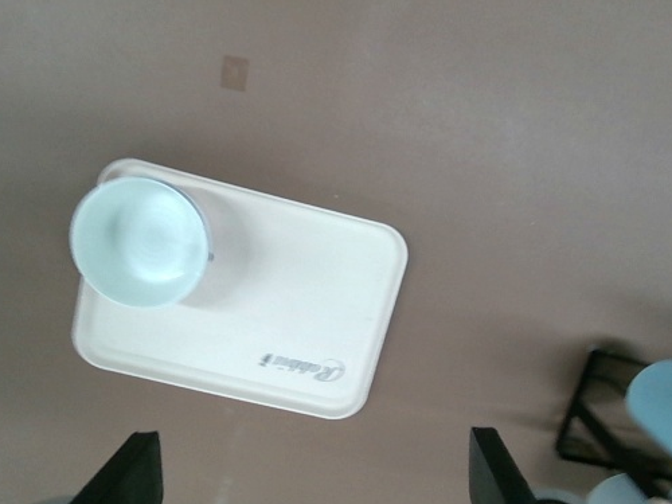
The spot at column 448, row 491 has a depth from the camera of 59.8 cm.
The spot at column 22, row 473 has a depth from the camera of 58.6 cm.
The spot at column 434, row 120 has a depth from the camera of 49.9 cm.
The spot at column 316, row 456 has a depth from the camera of 58.5 cm.
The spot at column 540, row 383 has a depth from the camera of 56.7 cm.
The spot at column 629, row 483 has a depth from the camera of 48.0 cm.
